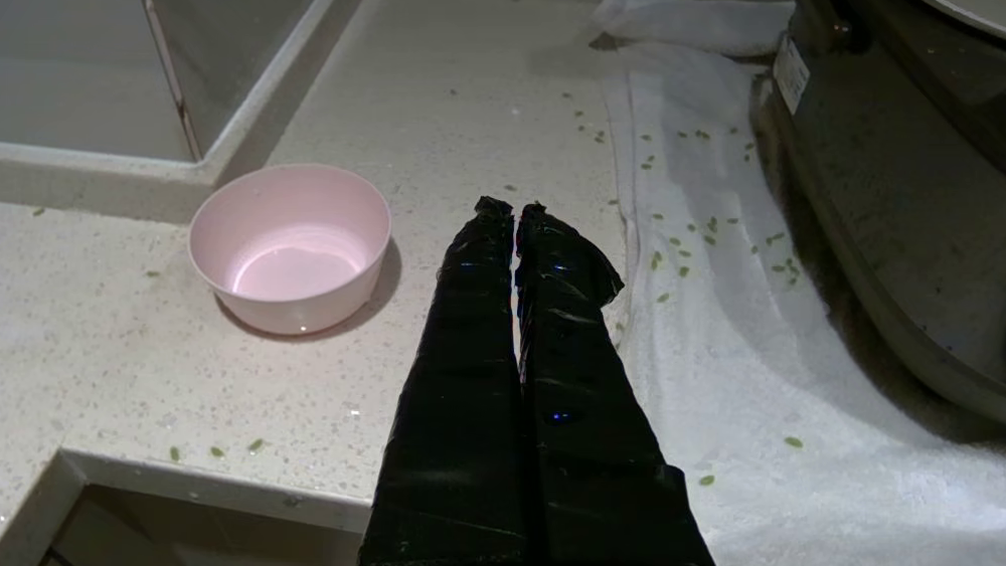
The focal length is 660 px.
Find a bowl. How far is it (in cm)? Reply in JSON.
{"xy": [289, 230], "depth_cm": 43.9}
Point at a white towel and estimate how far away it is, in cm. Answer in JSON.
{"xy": [892, 514], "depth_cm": 31.8}
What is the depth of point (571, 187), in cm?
49.7
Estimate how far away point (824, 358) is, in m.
0.38
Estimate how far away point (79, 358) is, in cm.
37.6
